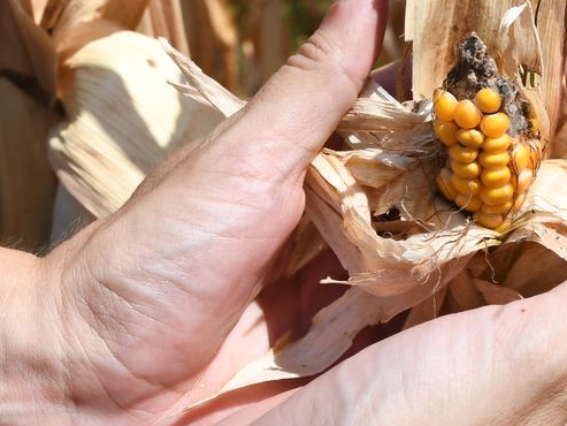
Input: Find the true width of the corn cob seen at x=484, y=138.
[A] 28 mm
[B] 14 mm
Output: A
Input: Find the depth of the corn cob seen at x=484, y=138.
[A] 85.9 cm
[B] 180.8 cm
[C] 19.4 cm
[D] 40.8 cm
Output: D
